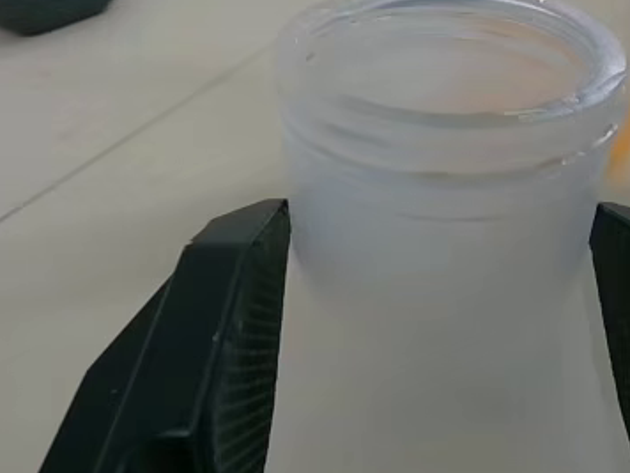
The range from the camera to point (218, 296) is 7 cm.
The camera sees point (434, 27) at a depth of 11 cm.
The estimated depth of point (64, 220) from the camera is 28 cm.
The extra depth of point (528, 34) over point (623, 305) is 2 cm.
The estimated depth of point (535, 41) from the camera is 10 cm.
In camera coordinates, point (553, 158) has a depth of 8 cm.
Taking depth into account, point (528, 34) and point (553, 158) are 4 cm apart.
